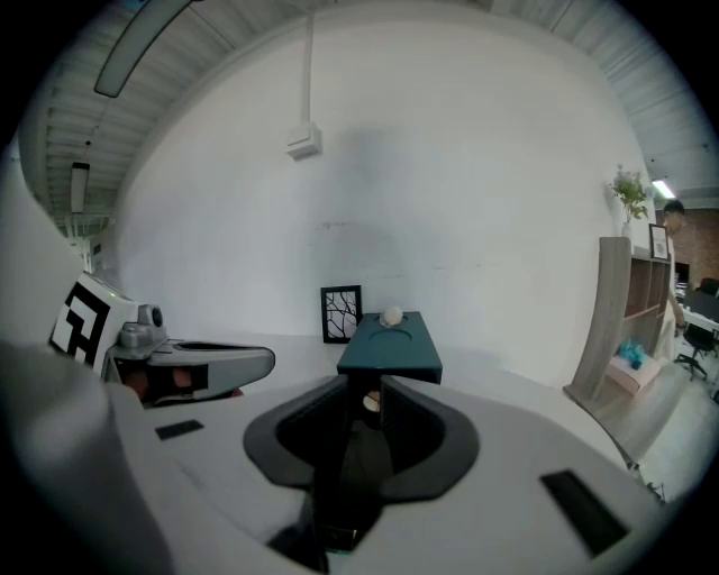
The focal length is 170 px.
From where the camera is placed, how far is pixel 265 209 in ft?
1.471

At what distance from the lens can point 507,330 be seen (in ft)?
1.272

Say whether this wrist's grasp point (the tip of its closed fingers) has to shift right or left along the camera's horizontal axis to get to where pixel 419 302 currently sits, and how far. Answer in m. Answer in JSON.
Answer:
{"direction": "right", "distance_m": 0.158}

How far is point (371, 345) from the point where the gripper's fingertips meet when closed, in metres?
0.185

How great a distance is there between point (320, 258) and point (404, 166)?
324 mm

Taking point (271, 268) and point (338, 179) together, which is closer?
point (338, 179)

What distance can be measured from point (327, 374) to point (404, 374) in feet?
0.562

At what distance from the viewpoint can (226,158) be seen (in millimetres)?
440

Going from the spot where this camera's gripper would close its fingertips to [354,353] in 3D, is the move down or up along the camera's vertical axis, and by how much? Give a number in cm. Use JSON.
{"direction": "down", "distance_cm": 4.8}

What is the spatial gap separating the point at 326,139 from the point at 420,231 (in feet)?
1.217

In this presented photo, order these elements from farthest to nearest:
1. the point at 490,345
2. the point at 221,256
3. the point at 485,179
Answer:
the point at 221,256, the point at 490,345, the point at 485,179

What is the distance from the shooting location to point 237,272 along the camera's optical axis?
505mm

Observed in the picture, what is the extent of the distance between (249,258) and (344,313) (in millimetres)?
358

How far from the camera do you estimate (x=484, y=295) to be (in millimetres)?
386

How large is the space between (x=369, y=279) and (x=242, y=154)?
62.7 centimetres

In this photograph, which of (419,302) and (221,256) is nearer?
(419,302)

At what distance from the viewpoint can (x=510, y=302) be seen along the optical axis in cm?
37.4

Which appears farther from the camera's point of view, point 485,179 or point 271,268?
point 271,268

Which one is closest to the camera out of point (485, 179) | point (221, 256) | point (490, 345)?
point (485, 179)

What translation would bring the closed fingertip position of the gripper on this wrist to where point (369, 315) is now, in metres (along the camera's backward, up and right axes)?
(-0.327, -0.010, 0.029)

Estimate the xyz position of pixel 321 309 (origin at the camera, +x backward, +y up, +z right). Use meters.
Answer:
(-0.452, -0.051, -0.105)

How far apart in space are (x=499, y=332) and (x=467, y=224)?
1.025ft

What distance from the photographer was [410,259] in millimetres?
406

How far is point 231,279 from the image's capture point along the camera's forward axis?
0.514 meters

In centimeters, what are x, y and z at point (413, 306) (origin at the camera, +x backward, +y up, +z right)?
(-42.3, -4.0, 13.7)

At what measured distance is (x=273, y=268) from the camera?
18.78 inches

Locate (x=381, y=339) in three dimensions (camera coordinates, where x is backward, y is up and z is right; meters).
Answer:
(-0.304, -0.090, 0.038)
